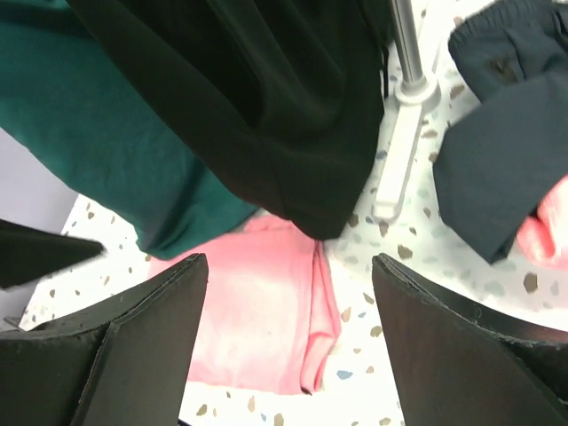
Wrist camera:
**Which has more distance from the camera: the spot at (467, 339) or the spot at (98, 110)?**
The spot at (98, 110)

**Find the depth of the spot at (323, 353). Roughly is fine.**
40 centimetres

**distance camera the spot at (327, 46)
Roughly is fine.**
35 centimetres

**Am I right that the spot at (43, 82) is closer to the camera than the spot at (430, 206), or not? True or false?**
True

